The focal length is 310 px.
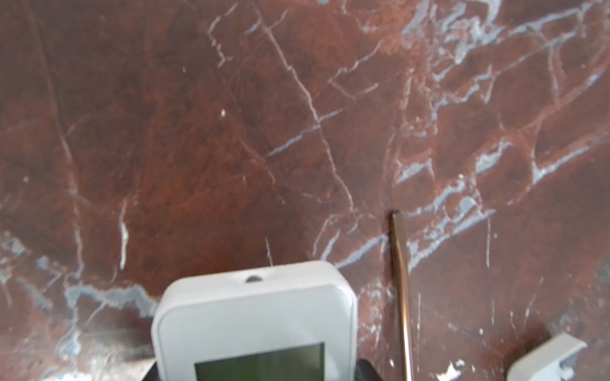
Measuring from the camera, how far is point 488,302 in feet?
0.486

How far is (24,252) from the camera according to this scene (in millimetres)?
78

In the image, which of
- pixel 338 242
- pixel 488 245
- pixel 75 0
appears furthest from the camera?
pixel 488 245

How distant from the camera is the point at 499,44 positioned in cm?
12.7

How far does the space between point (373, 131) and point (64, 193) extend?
3.92 inches

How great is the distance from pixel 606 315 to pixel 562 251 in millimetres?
55

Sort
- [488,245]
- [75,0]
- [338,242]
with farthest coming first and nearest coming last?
[488,245] > [338,242] > [75,0]

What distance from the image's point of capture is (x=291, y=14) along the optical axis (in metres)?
0.096

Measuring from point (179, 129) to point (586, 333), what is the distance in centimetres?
22.1

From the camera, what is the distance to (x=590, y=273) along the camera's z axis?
170 mm

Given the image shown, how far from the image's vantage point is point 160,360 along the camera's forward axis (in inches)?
2.89

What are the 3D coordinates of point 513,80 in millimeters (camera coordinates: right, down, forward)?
(79, -39, 132)

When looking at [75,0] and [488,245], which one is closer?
[75,0]

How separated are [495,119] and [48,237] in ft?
0.526

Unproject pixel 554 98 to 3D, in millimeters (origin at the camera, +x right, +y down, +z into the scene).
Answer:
(100, -34, 141)

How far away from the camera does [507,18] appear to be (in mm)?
126

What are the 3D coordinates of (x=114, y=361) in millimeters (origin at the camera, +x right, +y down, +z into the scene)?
(-62, 52, 92)

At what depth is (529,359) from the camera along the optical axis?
0.155 metres

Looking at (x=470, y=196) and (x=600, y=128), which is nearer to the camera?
(x=470, y=196)

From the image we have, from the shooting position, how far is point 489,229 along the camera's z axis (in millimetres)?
141

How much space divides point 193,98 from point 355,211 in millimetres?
66

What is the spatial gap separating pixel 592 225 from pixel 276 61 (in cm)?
16.7

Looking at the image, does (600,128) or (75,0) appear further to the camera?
(600,128)
